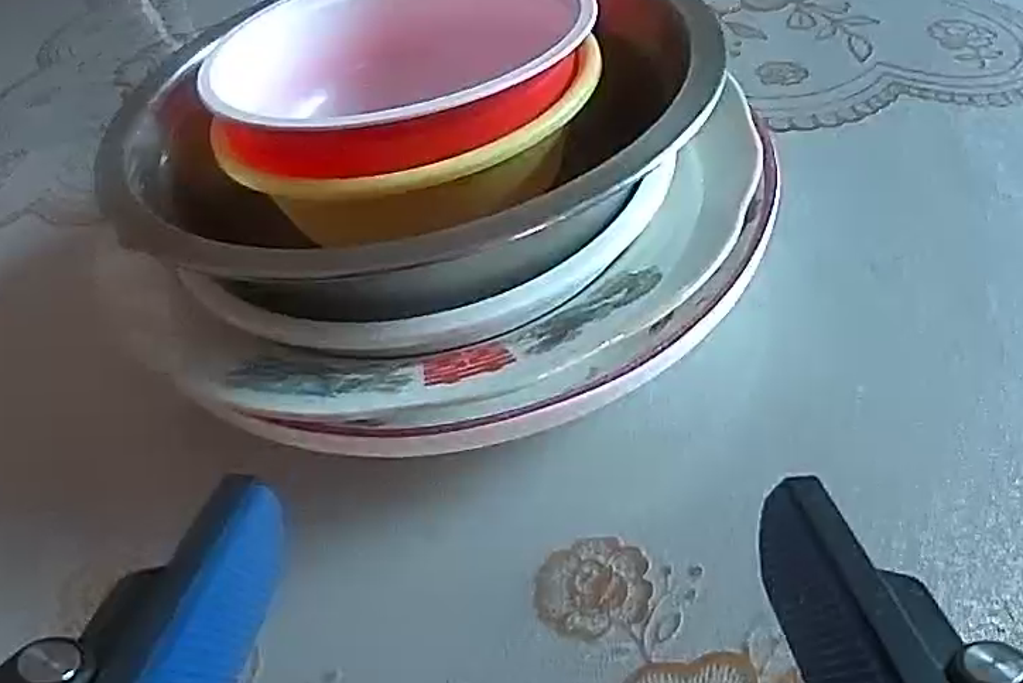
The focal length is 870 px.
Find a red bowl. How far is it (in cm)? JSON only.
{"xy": [454, 130], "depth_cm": 20.7}
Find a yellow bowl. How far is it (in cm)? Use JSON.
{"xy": [414, 201], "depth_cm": 20.9}
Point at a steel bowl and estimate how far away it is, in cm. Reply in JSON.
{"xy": [164, 194], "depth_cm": 22.2}
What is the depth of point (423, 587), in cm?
19.0
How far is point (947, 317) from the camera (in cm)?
22.9
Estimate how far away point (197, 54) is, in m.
0.27
